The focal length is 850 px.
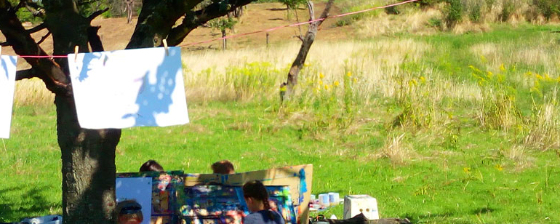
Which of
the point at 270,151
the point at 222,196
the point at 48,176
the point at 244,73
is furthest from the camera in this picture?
the point at 244,73

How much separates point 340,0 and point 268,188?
4150cm

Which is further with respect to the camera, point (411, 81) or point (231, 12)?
point (411, 81)

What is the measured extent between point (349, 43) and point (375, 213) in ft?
72.5

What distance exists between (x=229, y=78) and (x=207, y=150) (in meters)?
6.05

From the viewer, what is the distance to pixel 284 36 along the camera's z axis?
4414 centimetres

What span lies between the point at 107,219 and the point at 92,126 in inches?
43.1

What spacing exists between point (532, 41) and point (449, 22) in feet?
30.7

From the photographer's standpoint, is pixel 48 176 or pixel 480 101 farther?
pixel 480 101

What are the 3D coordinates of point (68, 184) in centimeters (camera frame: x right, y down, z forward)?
(-148, 51, 586)

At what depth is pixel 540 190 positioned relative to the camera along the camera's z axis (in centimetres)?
1036

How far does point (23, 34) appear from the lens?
222 inches

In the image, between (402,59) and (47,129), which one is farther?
(402,59)

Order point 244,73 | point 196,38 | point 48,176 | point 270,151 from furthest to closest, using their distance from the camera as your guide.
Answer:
point 196,38 → point 244,73 → point 270,151 → point 48,176

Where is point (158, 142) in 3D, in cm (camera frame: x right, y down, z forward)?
(-204, 51, 1413)

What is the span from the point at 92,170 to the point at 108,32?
36580mm

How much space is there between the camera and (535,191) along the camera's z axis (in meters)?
10.3

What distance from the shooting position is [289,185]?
7783mm

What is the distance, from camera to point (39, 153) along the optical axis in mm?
12715

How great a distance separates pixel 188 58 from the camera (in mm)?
26140

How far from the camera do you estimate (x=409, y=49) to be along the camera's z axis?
2628cm

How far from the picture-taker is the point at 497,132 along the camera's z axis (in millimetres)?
13610

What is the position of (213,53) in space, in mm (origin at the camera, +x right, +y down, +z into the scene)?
(-2124, -1855, 26854)
